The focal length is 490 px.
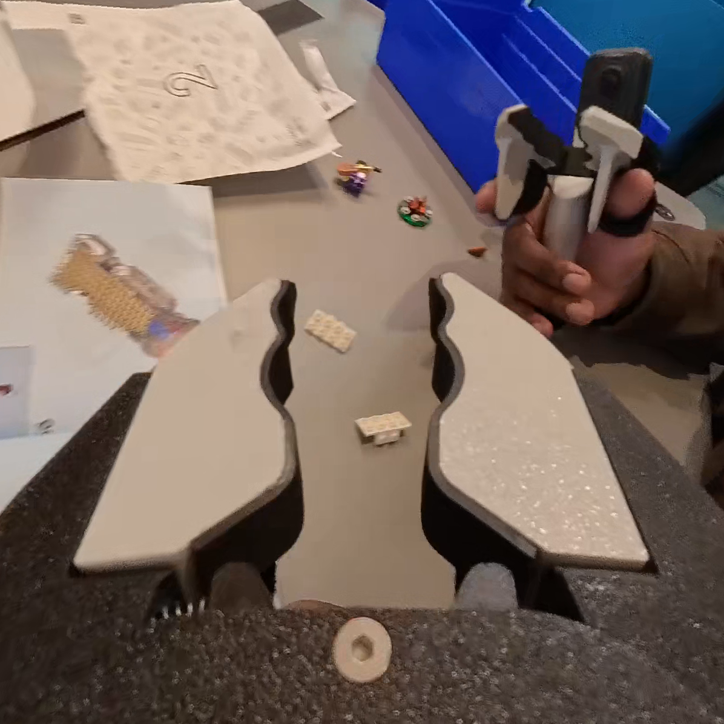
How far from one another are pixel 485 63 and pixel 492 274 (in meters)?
0.195

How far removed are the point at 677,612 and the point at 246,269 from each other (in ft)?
1.058

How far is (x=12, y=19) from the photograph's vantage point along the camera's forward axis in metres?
0.370

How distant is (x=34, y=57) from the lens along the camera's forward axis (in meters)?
0.366

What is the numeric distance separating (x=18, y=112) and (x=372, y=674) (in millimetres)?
435

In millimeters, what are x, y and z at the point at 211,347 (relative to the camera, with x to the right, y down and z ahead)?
(-30, -4, 98)

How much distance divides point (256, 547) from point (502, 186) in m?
0.275

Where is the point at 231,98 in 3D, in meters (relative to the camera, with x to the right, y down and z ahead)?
(-0.109, -0.226, 0.395)

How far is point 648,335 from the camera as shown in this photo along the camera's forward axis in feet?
1.371

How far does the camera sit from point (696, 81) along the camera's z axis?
791 mm

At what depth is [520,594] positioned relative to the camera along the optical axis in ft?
0.225

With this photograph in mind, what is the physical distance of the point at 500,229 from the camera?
1.562 feet

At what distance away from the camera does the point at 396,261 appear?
15.71 inches

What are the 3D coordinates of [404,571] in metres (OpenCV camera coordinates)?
(0.024, 0.110, 0.275)

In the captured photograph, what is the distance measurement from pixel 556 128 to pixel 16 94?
56.5cm

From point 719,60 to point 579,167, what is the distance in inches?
28.85

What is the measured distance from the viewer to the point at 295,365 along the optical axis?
31.7 cm

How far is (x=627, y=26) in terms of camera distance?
0.782 meters
